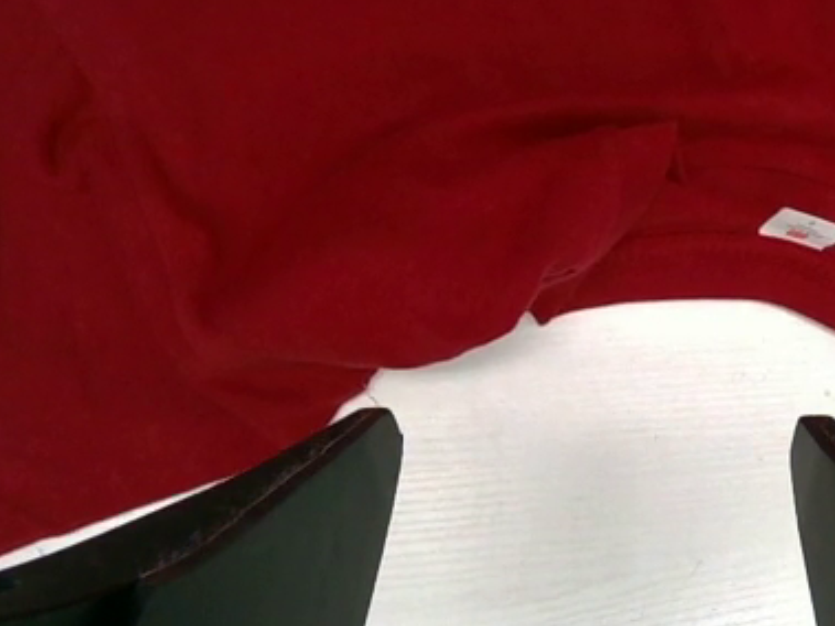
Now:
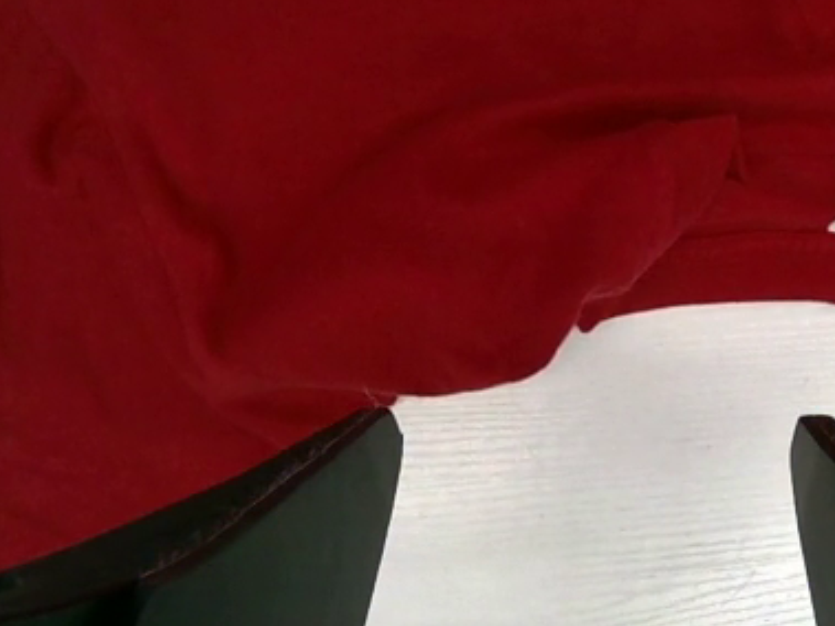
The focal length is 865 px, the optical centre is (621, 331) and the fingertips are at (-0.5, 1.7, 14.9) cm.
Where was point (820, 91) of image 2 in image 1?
[748, 109]
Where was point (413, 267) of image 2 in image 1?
[392, 247]
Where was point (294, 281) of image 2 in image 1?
[281, 263]
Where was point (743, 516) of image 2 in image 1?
[690, 506]
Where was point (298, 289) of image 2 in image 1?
[286, 270]
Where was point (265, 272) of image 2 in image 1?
[253, 259]
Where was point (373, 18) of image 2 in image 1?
[356, 38]
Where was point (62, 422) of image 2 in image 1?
[48, 405]
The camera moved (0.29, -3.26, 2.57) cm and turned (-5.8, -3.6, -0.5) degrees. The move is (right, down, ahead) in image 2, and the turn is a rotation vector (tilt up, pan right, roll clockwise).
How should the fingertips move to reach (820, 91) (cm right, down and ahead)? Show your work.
Same point in image 1: (748, 109)
Lens distortion: small
Without the rotation = (748, 109) rotated by (5.8, 3.6, 0.5) degrees = (812, 11)
Parallax in y = 11 − 91 = -80 px
Pixels from centre = 11 − 331 = -320 px
Depth = (focal length × move down − pixels from centre × move ahead) ÷ parallax = (865 × (-3.26) − (-320) × 2.57) ÷ (-80) = (-2819.9 − (-822.4)) ÷ (-80) = -1997.5 ÷ (-80) = 25.0 cm
Right of the camera = (x − centre x) × depth ÷ focal length = (820 − 621) × 25.0 ÷ 865 = 5.8 cm
Down from the camera = (y − centre y) × depth ÷ focal length = (91 − 331) × 25.0 ÷ 865 = -6.9 cm
From the fingertips = (right, down, depth) − fingertips = (5.8, -6.9, 25.0) − (-0.5, 1.7, 14.9) = (6.3, -8.6, 10.1) cm
Between the fingers? no
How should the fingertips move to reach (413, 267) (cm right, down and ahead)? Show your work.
Same point in image 1: (392, 247)
Lens distortion: small
Without the rotation = (392, 247) rotated by (5.8, 3.6, 0.5) degrees = (447, 158)
Parallax in y = 158 − 267 = -109 px
Pixels from centre = 158 − 331 = -173 px
Depth = (focal length × move down − pixels from centre × move ahead) ÷ parallax = (865 × (-3.26) − (-173) × 2.57) ÷ (-109) = (-2819.9 − (-444.61)) ÷ (-109) = -2375.29 ÷ (-109) = 21.8 cm
Right of the camera = (x − centre x) × depth ÷ focal length = (413 − 621) × 21.8 ÷ 865 = -5.2 cm
Down from the camera = (y − centre y) × depth ÷ focal length = (267 − 331) × 21.8 ÷ 865 = -1.6 cm
From the fingertips = (right, down, depth) − fingertips = (-5.2, -1.6, 21.8) − (-0.5, 1.7, 14.9) = (-4.7, -3.3, 6.9) cm
Between the fingers? no
